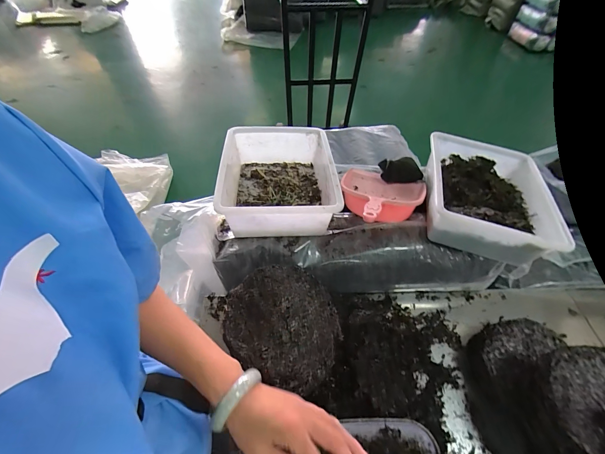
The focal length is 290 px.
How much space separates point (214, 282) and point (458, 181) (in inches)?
31.85

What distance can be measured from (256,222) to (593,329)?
903 millimetres

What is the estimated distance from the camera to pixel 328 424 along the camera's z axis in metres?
0.321

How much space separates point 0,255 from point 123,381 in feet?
0.477

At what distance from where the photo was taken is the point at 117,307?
0.819 ft

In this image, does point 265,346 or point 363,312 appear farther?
point 363,312

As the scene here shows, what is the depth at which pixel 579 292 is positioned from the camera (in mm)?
806

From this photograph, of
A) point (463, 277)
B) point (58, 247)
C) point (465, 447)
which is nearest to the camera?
point (58, 247)

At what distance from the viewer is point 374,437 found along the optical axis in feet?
1.515

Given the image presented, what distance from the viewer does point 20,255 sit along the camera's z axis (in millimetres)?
184

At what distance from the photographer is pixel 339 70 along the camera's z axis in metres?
2.083

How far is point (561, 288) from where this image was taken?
788mm

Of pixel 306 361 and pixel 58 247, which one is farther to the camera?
pixel 306 361

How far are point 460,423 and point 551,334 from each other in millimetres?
285

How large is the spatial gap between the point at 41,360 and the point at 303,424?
0.237 metres

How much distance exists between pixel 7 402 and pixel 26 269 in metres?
0.077

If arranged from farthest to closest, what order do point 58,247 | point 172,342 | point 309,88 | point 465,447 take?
point 309,88
point 465,447
point 172,342
point 58,247

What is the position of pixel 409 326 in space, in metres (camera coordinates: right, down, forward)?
(0.267, 0.249, 0.733)

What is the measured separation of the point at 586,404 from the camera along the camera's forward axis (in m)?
0.489

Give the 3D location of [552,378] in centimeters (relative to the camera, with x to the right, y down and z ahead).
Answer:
(43.5, 26.4, 51.0)

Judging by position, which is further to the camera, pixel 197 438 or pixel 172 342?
pixel 197 438

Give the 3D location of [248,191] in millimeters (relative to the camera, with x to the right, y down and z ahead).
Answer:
(-148, -99, 804)

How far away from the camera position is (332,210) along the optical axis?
62.8 centimetres
